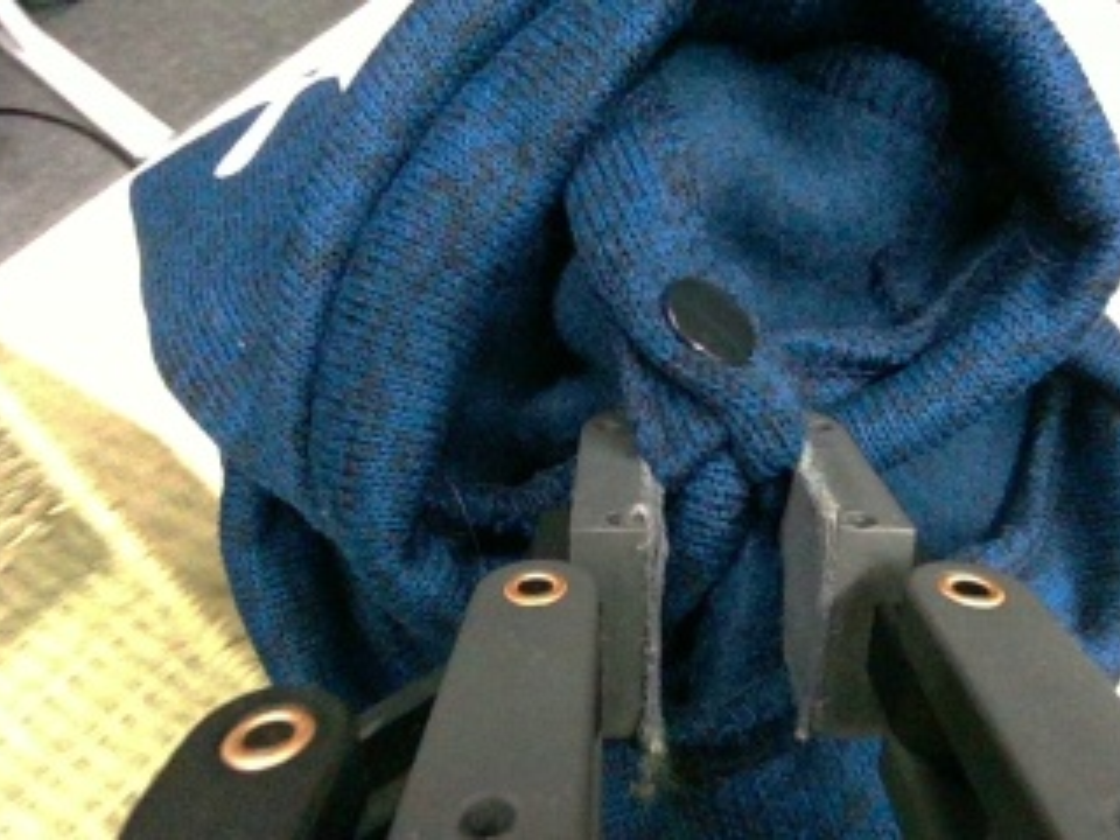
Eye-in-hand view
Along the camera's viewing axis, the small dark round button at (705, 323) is 90 millimetres out.
